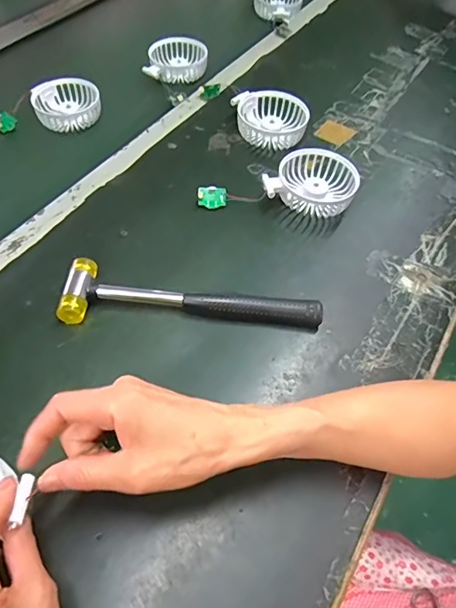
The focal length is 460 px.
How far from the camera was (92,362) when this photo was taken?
401 millimetres

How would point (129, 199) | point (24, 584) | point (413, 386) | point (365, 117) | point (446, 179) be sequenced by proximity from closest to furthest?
point (24, 584)
point (413, 386)
point (129, 199)
point (446, 179)
point (365, 117)

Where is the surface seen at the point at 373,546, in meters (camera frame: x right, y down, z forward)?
(0.131, 0.218, 0.413)

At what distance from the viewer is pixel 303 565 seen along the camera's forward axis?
0.323 m

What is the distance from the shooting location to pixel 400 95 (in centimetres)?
67.7

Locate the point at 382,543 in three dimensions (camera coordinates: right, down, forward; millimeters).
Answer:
(142, 219, 420)

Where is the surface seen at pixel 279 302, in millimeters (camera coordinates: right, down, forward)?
(48, -1, 426)

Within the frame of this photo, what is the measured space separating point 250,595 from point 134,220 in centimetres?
36.3

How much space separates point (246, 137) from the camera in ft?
1.914

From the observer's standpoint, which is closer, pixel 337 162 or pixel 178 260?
pixel 178 260

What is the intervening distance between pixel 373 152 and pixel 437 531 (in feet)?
2.619

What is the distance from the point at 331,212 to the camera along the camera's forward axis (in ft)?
1.698

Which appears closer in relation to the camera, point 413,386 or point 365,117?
point 413,386

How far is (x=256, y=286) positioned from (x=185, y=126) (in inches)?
10.55

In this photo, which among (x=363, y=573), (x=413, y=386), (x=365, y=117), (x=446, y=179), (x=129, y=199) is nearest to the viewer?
(x=413, y=386)

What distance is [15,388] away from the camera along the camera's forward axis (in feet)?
1.271

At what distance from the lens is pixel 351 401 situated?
0.329 m

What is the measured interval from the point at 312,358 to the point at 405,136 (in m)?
0.374

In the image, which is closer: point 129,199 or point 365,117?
point 129,199

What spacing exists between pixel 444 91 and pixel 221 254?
0.468m

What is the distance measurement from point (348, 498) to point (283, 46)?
0.696m

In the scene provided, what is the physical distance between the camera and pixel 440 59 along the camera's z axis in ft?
2.444

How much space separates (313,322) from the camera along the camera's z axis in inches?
16.87
